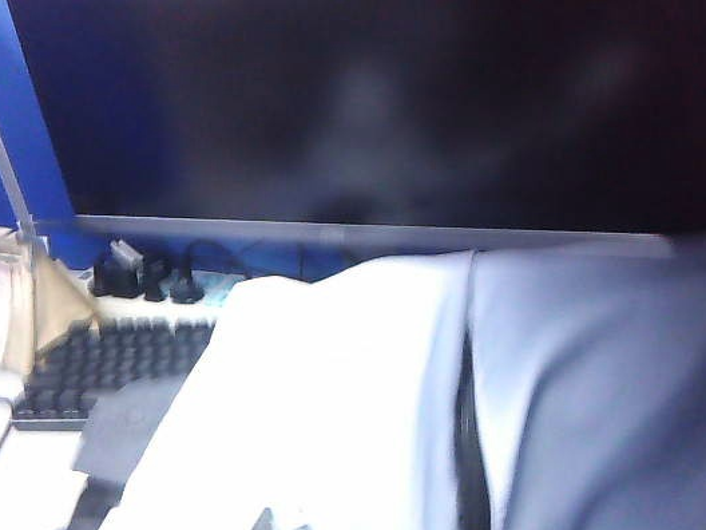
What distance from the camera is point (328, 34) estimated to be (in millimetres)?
502

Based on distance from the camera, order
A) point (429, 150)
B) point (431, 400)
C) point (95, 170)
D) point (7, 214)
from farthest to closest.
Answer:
point (7, 214) → point (95, 170) → point (429, 150) → point (431, 400)

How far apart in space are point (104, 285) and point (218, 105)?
0.317 m

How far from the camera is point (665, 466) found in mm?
272

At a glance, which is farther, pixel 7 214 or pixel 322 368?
pixel 7 214

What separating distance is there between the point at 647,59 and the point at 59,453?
1.915 feet

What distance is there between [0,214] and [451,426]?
0.765 metres

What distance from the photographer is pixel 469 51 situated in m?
0.479

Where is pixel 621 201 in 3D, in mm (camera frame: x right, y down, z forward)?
(216, -51, 499)

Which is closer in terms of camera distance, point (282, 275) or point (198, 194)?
point (198, 194)

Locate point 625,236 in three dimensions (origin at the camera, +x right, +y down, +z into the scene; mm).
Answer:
(223, -24, 509)

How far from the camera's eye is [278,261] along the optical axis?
750mm

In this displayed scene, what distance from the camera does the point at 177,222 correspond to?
25.21 inches

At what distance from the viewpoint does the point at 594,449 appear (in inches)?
11.23

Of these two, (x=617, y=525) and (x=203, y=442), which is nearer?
(x=617, y=525)

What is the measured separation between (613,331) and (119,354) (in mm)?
480

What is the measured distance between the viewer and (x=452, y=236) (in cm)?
55.2

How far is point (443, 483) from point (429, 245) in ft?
1.014

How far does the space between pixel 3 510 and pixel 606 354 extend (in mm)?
477

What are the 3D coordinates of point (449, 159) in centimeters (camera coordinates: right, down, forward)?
(8.3, -9.0, 52.3)

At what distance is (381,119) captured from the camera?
1.718 ft

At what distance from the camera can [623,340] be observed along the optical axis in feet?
1.040

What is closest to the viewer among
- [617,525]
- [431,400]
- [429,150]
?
[617,525]
